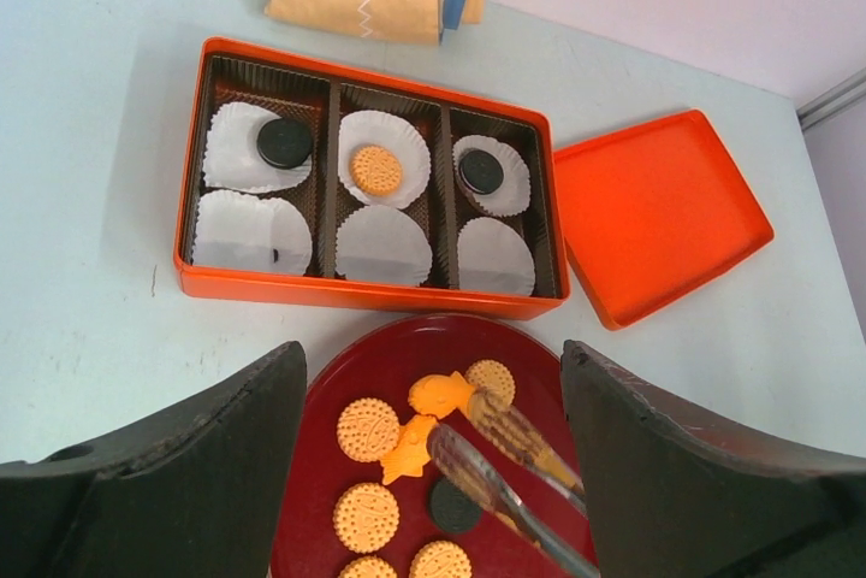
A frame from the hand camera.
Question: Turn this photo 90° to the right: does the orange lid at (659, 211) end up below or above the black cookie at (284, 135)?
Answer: Below

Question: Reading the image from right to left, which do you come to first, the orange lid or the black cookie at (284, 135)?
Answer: The orange lid

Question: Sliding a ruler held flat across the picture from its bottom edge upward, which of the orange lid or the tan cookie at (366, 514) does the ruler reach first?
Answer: The tan cookie

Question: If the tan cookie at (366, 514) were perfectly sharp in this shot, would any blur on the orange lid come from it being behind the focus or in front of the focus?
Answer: Behind the focus

